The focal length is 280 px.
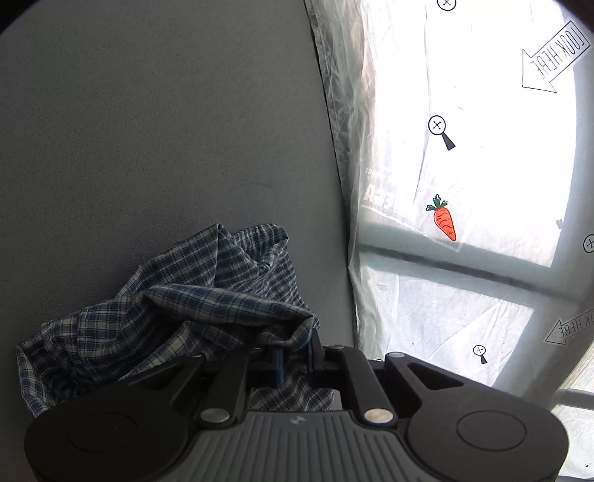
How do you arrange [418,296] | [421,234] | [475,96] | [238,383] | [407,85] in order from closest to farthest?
[238,383], [475,96], [407,85], [421,234], [418,296]

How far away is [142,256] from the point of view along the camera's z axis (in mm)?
189

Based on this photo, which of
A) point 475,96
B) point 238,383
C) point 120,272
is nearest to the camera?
point 238,383

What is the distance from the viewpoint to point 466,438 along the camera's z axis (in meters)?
0.045

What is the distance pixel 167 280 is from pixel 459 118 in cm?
37.2

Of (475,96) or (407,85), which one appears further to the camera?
(407,85)

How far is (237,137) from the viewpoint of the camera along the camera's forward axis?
23.7 cm

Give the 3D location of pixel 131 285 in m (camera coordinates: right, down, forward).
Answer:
(-0.117, 0.010, 0.171)

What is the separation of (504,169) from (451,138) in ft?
0.270

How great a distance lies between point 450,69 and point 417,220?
0.233 metres

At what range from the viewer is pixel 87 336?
0.417ft

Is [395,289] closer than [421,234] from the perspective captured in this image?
No

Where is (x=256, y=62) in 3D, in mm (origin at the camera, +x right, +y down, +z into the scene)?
(-42, -216, 225)

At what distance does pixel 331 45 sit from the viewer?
290 millimetres

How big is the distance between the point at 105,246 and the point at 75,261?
0.026 meters

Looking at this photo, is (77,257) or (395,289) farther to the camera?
(395,289)

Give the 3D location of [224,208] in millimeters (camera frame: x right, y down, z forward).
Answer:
(-67, -57, 248)

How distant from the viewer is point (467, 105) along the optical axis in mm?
253

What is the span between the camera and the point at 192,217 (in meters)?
0.222

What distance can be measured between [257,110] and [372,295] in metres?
0.400

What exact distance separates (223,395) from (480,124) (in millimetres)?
382

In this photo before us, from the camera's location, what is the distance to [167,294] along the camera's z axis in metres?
0.137

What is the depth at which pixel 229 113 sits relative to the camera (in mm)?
222
